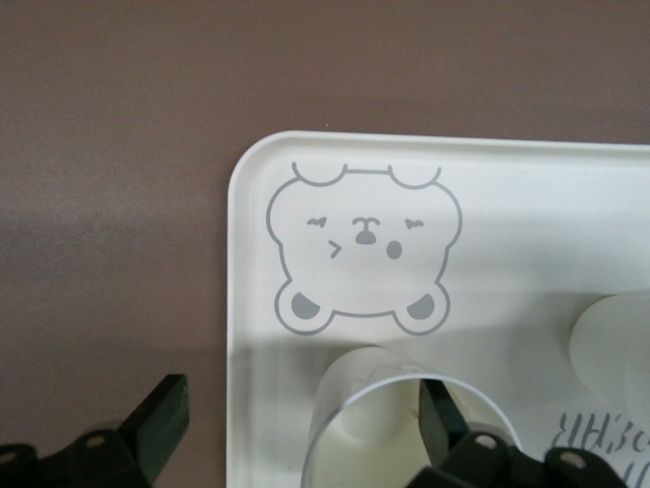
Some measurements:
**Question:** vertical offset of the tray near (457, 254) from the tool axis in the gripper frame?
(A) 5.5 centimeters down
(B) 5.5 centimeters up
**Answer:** (B) 5.5 centimeters up

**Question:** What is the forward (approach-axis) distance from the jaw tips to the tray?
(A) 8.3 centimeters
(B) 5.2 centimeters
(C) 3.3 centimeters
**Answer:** (B) 5.2 centimeters

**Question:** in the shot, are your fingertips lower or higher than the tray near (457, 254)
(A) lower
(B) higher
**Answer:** (A) lower

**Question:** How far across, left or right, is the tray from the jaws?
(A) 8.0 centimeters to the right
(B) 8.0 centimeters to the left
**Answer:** (A) 8.0 centimeters to the right

